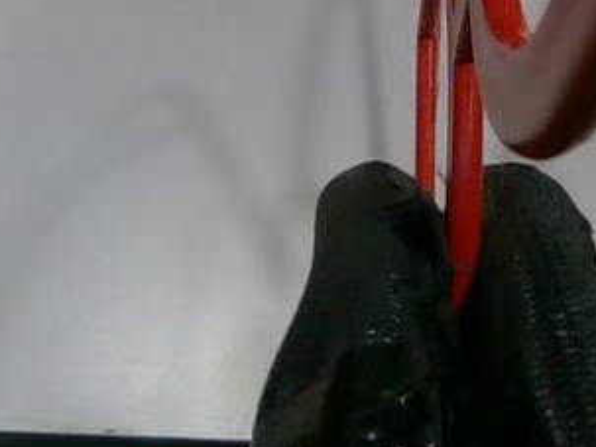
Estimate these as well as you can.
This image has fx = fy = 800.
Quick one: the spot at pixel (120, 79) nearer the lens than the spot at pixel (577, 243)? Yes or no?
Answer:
no
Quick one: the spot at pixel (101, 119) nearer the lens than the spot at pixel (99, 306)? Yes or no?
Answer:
no
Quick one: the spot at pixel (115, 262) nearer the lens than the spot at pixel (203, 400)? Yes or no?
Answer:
no
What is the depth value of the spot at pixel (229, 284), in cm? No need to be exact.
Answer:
roughly 21cm
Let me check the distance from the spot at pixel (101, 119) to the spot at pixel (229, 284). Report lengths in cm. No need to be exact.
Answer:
roughly 9cm
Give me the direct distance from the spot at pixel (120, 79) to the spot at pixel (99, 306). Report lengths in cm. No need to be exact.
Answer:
roughly 10cm
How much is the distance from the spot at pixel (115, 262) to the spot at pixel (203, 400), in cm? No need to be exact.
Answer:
roughly 5cm
